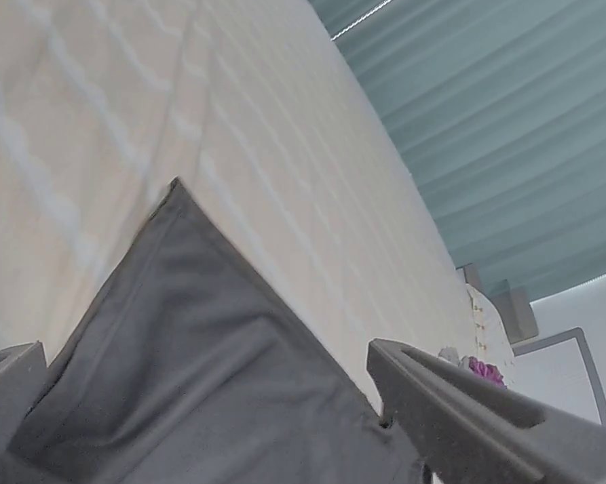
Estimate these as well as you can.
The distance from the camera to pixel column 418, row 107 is 58 inches.
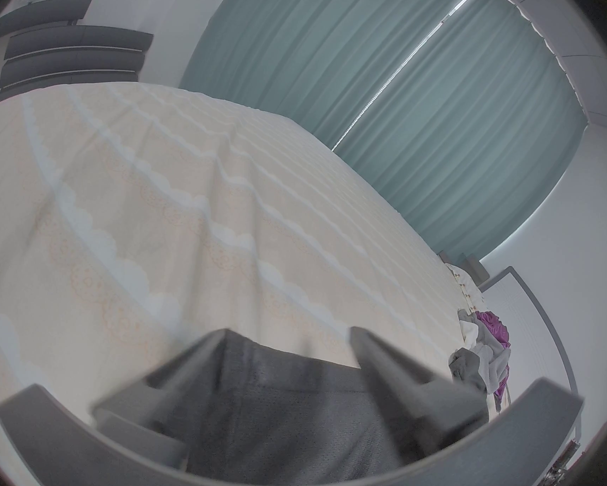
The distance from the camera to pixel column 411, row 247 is 24 inches.
